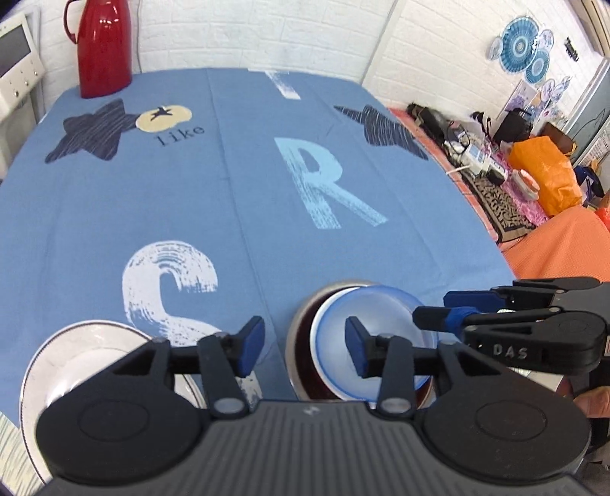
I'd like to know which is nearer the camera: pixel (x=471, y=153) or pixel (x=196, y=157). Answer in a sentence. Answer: The closer one is pixel (x=196, y=157).
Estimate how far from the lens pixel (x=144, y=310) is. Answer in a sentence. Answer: Its depth is about 23.8 cm.
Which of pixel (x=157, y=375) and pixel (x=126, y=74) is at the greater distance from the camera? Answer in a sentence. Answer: Pixel (x=126, y=74) is more distant.
